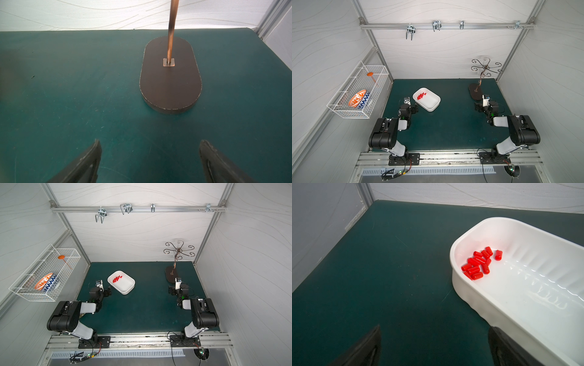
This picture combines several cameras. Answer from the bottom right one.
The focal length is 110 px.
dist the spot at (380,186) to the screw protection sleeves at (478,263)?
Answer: I'd say 15.4 inches.
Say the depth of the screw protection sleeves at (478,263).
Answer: 8.4 inches.
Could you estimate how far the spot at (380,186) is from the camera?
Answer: Estimated at 13.8 inches.
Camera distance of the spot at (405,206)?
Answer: It's 14.1 inches away.
